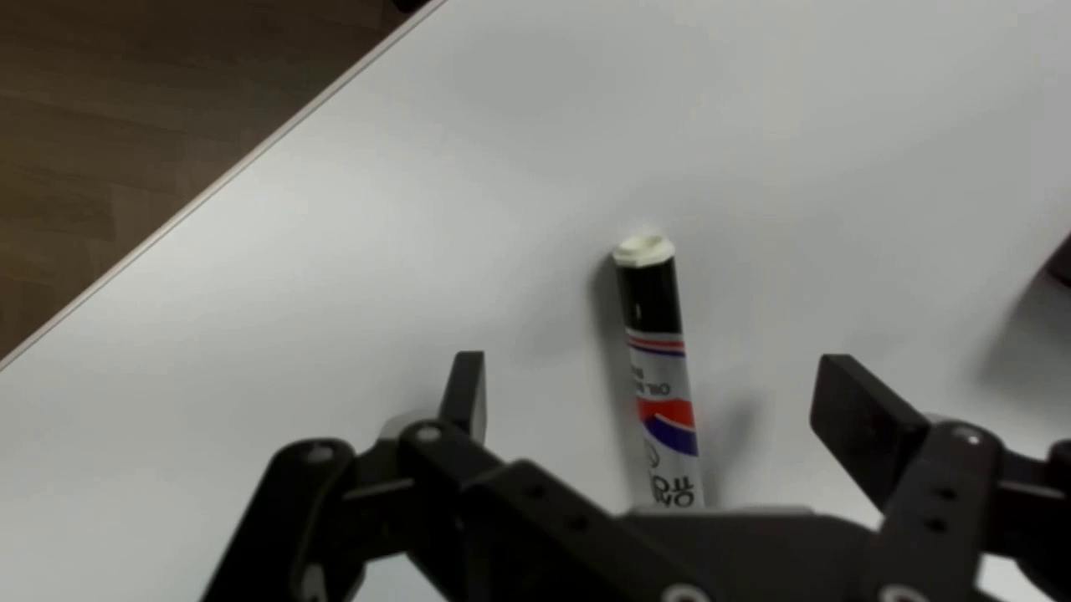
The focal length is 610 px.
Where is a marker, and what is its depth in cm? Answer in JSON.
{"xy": [645, 268], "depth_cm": 16.1}
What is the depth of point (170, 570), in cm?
21.8
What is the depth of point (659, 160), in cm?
16.5
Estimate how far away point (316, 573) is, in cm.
8.3
